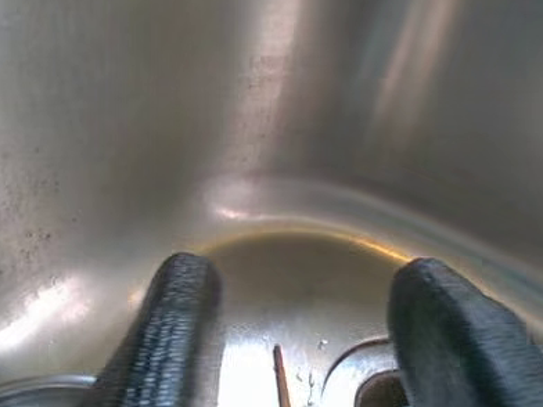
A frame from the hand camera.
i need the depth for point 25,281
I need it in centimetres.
26.8 cm.
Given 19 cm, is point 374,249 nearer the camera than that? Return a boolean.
False
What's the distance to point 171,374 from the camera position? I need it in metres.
0.065 m.
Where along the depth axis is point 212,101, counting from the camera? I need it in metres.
0.323 m.
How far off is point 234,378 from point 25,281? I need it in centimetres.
12.1 cm.
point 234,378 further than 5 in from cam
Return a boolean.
True
